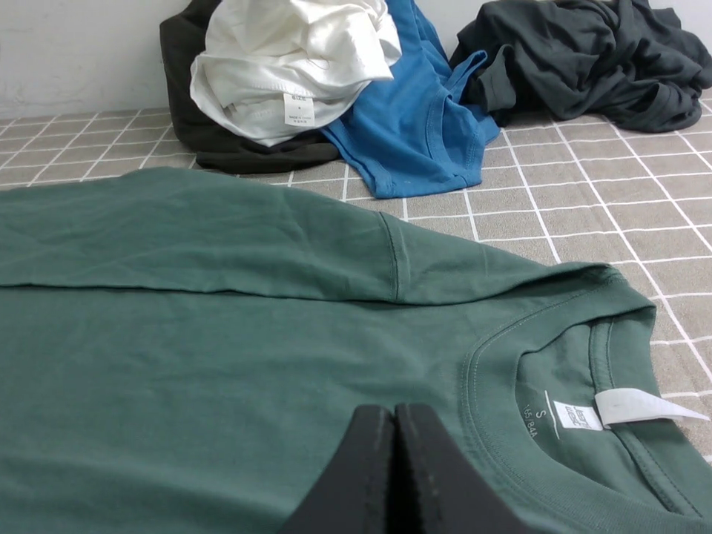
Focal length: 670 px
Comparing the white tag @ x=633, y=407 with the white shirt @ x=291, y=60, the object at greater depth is the white shirt.
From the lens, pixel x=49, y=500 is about 303 millimeters away.
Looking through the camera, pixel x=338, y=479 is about 88 millimeters away.
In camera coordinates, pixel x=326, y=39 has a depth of 587 millimeters.
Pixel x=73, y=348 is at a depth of 398 millimeters.
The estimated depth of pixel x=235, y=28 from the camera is 603 millimeters.
